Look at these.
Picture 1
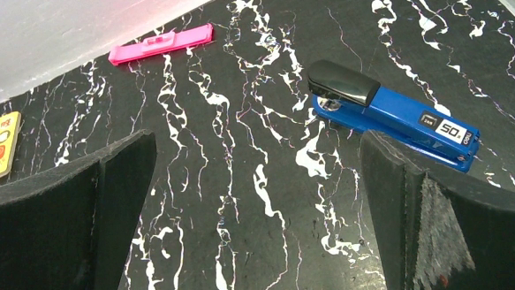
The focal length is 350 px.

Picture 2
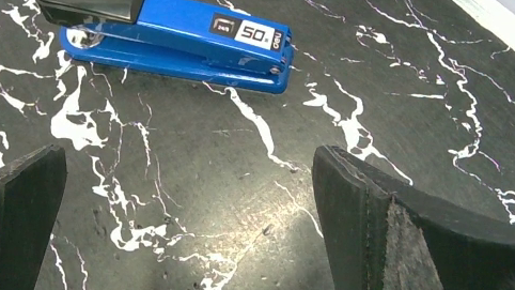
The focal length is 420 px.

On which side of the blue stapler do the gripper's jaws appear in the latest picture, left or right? right
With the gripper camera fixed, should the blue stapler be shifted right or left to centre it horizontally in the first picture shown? left
